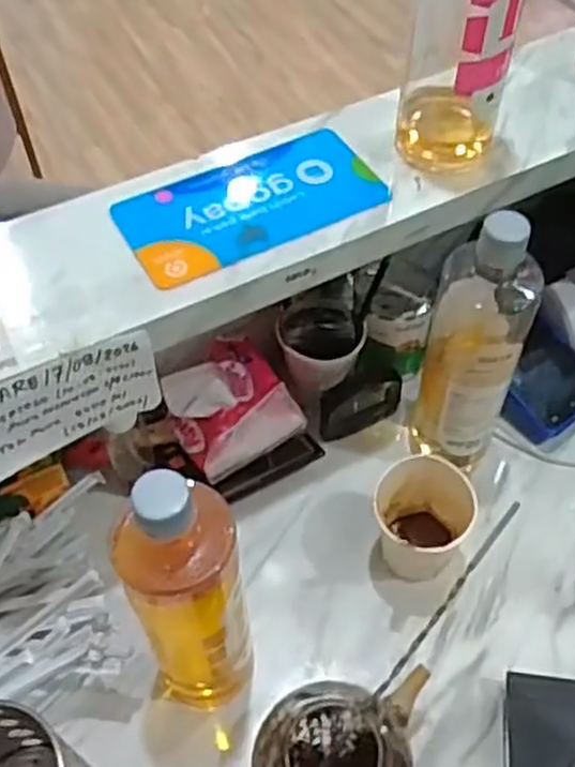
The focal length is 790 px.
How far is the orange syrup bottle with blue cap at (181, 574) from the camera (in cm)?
50.1
